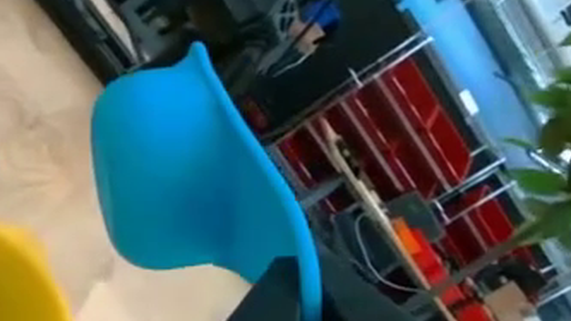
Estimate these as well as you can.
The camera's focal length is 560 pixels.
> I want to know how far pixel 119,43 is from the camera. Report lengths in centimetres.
52.1 cm.
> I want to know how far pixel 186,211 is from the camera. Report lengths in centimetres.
12.6 cm.
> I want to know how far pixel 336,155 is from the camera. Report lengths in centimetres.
313.3 cm.
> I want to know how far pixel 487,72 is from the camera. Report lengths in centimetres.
406.2 cm.
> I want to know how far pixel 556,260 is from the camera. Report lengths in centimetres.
453.7 cm.
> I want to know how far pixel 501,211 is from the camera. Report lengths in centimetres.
410.9 cm.
